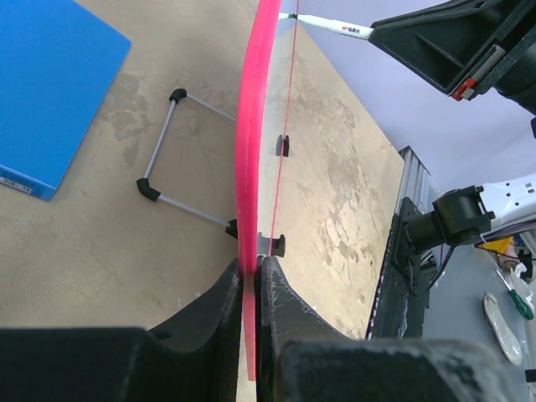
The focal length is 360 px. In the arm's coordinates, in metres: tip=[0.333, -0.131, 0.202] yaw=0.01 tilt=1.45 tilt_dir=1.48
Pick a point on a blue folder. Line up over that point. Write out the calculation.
Blue folder: at (3, 83)
Going straight down, the gripper lands at: (105, 343)
Gap right in the picture ~ -0.129 m
Gap up in the picture ~ 0.168 m
Picture right, in the arm's axes = (cos(yaw), sin(yaw)) = (cos(0.01), sin(0.01)) = (1.000, 0.010)
Picture up, in the arm's axes = (-sin(yaw), cos(yaw)) = (-0.010, 1.000)
Move = gap right * picture right + gap up * picture up = -0.129 * (1.000, 0.010) + 0.168 * (-0.010, 1.000) = (-0.131, 0.167) m
Target = tip + move = (0.333, -0.131) + (-0.131, 0.167) = (0.202, 0.036) m
Distance to move = sqrt((-0.131)**2 + 0.167**2) = 0.212 m
Already lined up (within 0.02 m)? 0.212 >= 0.02, so no
